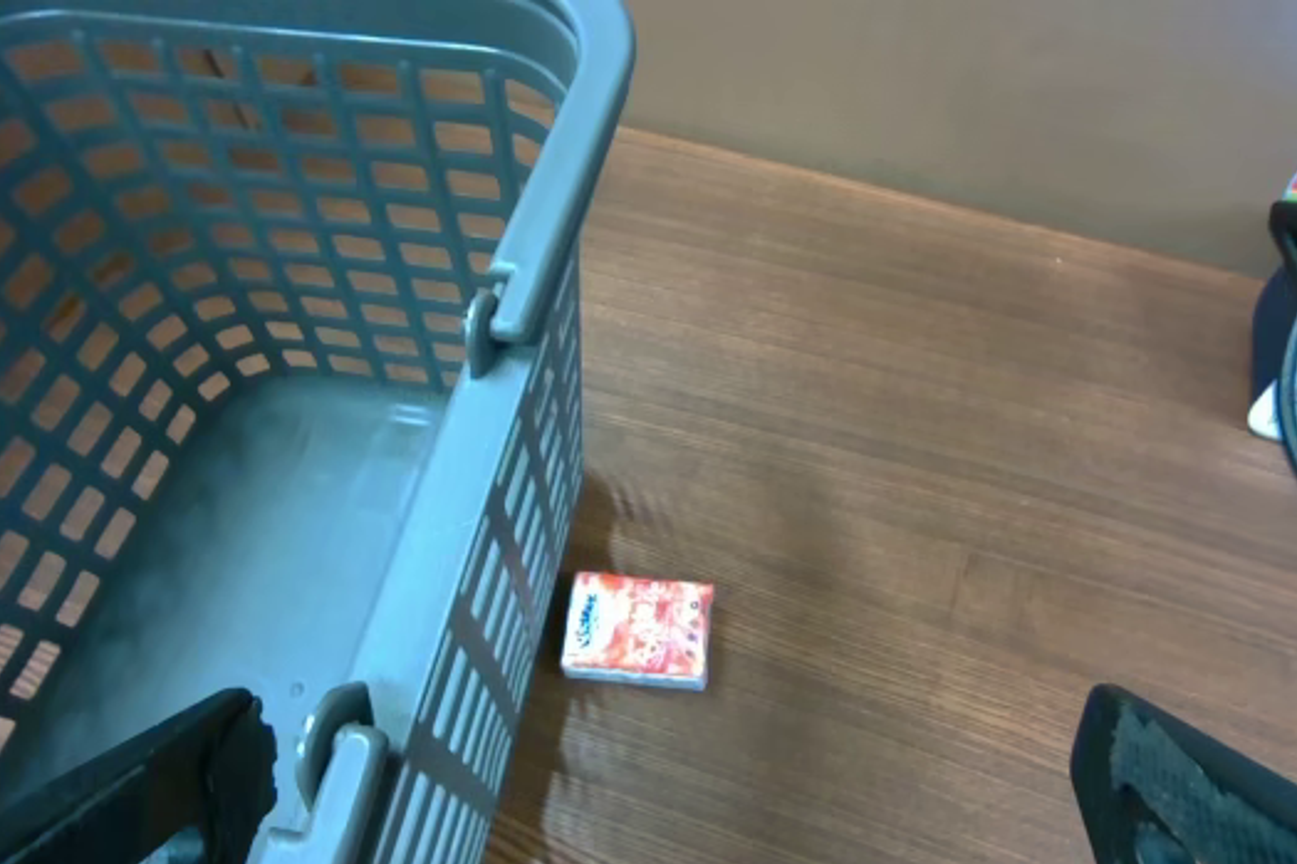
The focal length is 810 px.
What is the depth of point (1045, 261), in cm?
57.6
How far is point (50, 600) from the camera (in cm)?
37.9
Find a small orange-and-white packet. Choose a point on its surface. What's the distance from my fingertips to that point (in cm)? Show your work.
Where the fingertips would meet: pixel (666, 731), depth ≈ 9.5 cm
Small orange-and-white packet: pixel (639, 630), depth ≈ 40.8 cm
Ahead = object depth - fingertip depth = 40.8 - 9.5 = 31.3 cm
Right of the fingertips ≈ -1.7 cm
Down from the fingertips ≈ 5.9 cm
Straight-line distance = √(ahead² + right² + down²) = √(31.3² + (-1.7)² + 5.9²) = 31.9 cm
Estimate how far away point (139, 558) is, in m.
0.425
